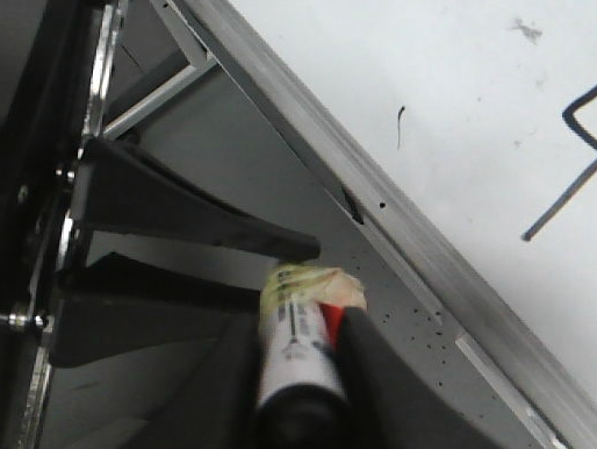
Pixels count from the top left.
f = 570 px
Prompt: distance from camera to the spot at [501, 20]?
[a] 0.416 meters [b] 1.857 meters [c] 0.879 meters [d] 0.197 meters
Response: d

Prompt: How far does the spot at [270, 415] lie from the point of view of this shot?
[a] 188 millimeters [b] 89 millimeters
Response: b

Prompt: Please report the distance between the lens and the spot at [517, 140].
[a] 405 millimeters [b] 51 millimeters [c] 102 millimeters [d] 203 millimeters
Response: d

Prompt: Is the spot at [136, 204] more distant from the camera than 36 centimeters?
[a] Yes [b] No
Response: b

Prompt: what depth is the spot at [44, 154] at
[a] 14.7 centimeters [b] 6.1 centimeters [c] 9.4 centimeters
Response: a

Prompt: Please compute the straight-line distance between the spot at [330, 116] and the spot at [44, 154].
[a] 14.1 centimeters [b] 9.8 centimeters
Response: a

